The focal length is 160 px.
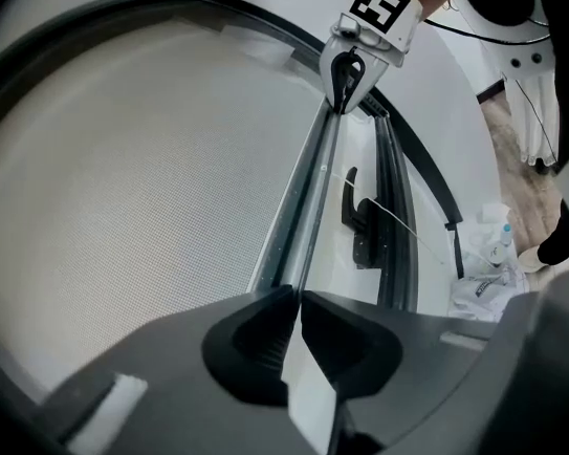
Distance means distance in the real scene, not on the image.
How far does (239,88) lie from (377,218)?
1.121ft

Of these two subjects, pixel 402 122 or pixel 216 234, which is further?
pixel 402 122

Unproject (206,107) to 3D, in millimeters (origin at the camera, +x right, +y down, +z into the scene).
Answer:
(-122, -179, 189)

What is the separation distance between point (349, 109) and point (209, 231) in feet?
0.863

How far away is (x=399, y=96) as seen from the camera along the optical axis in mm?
322

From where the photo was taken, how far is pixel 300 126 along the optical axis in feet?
0.888

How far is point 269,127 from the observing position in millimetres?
234

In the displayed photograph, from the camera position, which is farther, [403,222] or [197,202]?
[403,222]

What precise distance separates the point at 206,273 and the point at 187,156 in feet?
0.458

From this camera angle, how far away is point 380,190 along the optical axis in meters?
0.254

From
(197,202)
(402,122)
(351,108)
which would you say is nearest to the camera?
(197,202)

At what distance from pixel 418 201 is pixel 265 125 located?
650 millimetres

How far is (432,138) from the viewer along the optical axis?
38.2cm

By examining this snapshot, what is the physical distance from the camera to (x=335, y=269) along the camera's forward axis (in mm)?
227

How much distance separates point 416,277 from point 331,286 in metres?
0.131

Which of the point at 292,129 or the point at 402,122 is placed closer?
the point at 292,129

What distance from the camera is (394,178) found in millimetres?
250

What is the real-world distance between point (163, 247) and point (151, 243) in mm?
20

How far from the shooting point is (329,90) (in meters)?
0.186

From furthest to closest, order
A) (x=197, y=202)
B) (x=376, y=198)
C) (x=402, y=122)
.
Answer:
(x=402, y=122), (x=376, y=198), (x=197, y=202)

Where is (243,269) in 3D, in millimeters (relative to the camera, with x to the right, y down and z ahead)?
(-45, 47, 173)

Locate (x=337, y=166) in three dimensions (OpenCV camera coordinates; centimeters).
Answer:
(10.6, -12.2, 28.9)

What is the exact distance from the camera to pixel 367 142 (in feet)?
1.145
